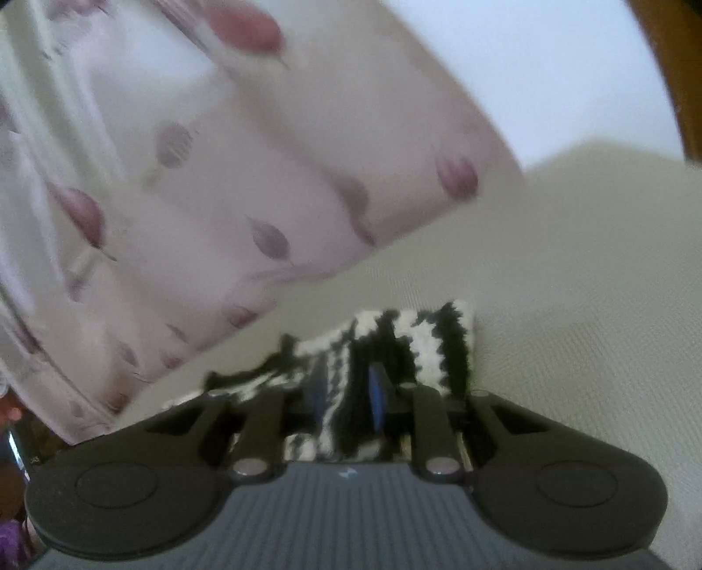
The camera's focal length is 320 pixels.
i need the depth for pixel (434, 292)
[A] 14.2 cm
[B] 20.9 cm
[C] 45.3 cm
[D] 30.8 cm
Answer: D
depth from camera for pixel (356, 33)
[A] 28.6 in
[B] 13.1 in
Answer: B
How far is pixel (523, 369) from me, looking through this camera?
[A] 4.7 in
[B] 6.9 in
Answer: B
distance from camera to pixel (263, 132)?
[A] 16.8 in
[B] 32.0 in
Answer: A
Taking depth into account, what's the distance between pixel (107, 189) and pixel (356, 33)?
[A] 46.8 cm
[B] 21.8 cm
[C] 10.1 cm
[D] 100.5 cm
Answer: A
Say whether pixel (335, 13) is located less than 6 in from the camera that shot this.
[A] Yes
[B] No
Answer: B
